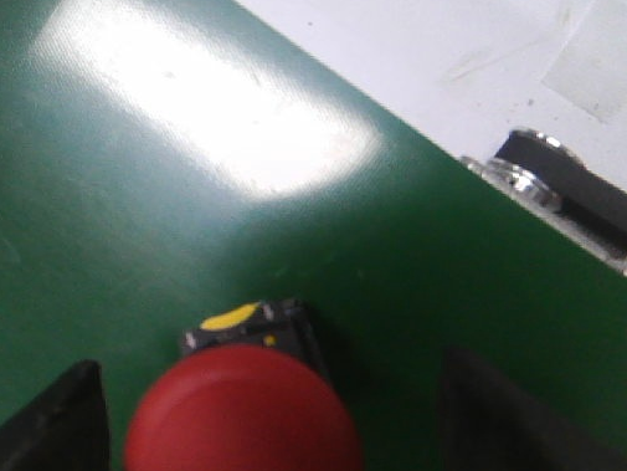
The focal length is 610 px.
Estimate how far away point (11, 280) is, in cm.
17.1
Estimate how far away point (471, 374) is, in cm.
10.1
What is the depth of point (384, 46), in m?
0.237
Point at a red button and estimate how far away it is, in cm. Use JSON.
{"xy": [245, 455], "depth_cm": 10.1}
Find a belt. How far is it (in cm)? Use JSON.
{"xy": [61, 175], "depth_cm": 17.0}
